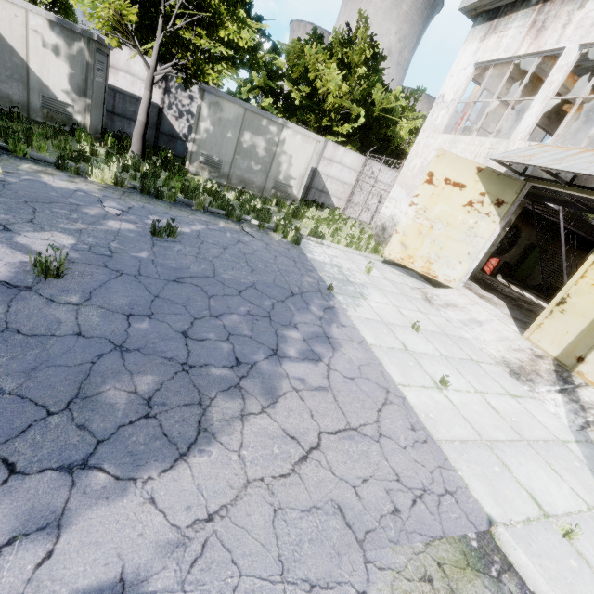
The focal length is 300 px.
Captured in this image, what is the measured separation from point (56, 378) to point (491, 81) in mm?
18561

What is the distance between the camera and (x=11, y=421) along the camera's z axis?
2354 millimetres

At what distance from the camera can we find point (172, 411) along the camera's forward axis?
294cm

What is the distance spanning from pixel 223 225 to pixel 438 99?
11815 mm

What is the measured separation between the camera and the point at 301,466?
9.63ft

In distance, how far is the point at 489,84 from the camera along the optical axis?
13469 mm

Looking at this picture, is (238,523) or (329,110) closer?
(238,523)

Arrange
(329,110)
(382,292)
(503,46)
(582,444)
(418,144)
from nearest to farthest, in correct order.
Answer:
(582,444) < (382,292) < (503,46) < (418,144) < (329,110)

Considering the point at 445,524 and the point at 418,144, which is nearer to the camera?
the point at 445,524

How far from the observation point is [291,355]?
175 inches

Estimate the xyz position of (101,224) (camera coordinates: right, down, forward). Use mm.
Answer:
(-3872, -1444, 5887)

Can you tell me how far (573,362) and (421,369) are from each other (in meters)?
4.82

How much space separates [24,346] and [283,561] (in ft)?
10.2

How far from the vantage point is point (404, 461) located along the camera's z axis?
3465mm

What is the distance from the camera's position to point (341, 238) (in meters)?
11.5

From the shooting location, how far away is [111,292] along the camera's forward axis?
13.7ft

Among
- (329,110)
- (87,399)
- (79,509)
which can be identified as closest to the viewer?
(79,509)

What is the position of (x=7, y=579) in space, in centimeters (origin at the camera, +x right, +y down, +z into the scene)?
(-163, 159, 167)

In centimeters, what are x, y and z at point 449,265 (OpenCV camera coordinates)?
(541, -110, 1052)

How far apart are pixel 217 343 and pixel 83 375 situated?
1533mm

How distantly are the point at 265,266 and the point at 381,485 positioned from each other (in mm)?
5092

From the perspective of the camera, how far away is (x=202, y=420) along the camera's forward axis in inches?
117

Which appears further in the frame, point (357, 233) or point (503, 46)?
point (357, 233)
